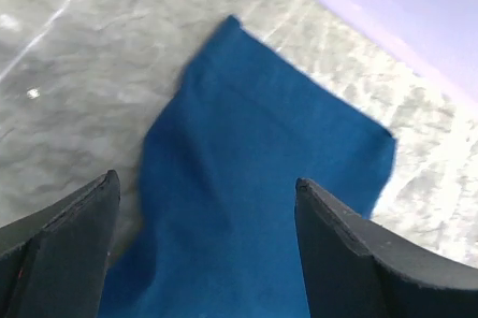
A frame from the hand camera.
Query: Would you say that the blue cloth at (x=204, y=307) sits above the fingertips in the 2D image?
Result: no
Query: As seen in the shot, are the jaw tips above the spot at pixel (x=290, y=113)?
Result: no
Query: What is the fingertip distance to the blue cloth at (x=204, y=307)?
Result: around 0.108m
